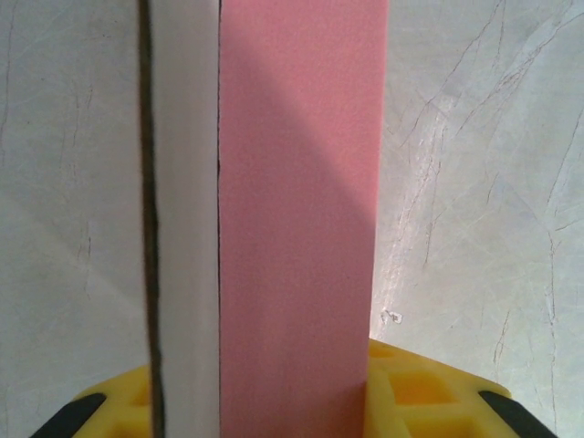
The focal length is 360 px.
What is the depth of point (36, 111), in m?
0.17
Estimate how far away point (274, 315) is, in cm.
6.3
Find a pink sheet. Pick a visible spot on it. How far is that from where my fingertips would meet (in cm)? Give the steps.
Where the fingertips would meet: pixel (289, 355), depth ≈ 9.3 cm
Pink sheet: pixel (303, 61), depth ≈ 5.8 cm
Forward = object depth − fingertip depth = 5.8 − 9.3 = -3.5 cm
Right of the fingertips ≈ 0.2 cm
Down from the fingertips ≈ -6.1 cm
Straight-line distance = √(forward² + right² + down²) = √((-3.5)² + 0.2² + (-6.1)²) = 7.0 cm
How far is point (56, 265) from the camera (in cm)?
17.7
